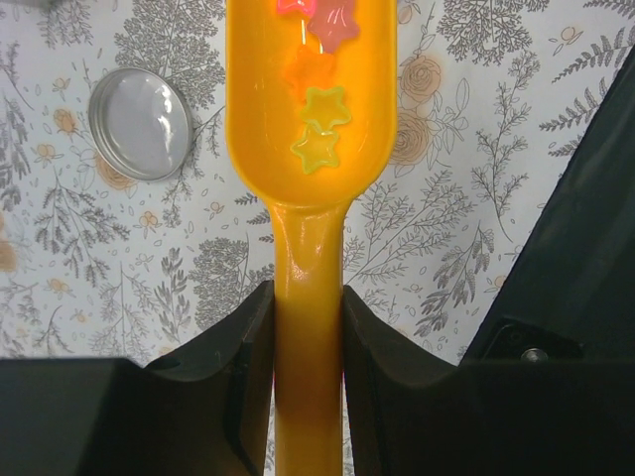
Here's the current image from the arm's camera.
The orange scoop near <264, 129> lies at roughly 122 millimetres from the camera.
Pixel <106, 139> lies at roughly 323 millimetres from the camera.
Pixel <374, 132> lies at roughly 122 millimetres from the camera.
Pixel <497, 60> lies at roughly 251 millimetres from the camera.
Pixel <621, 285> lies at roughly 290 millimetres from the camera.
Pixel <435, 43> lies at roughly 254 millimetres from the camera.
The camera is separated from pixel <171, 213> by 339 millimetres.
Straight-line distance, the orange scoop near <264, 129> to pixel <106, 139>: 259 millimetres.
